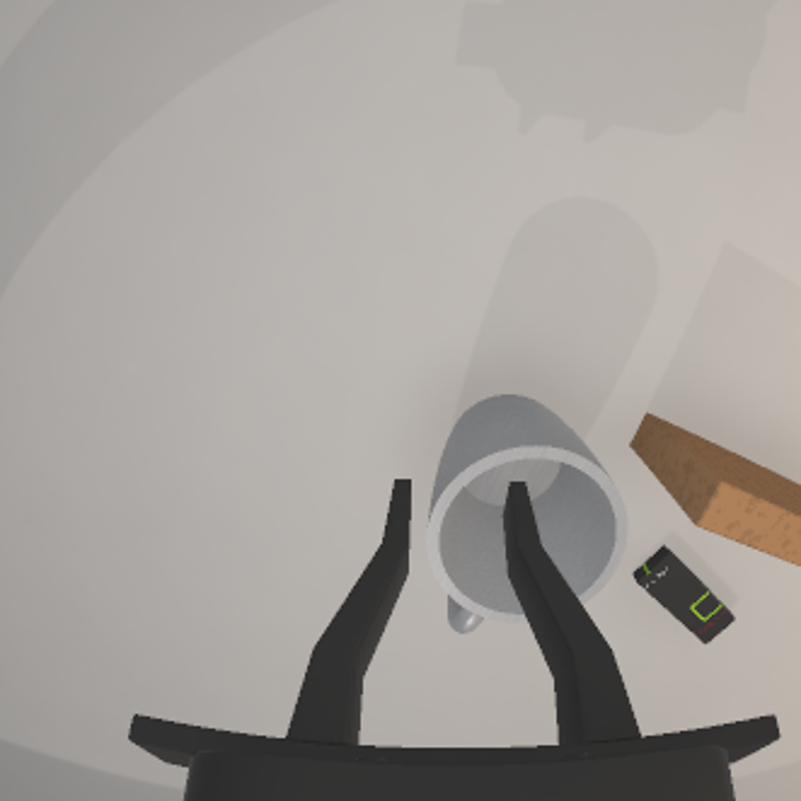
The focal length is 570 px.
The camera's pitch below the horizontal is 74 deg.
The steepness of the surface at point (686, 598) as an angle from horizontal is 0 deg.
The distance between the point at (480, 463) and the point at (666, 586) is 17.2 cm.
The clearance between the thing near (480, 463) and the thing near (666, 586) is 7.2 cm.
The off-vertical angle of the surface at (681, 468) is 0 deg.
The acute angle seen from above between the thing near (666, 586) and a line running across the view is 41 deg.
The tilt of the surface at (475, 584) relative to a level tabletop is 89 deg.
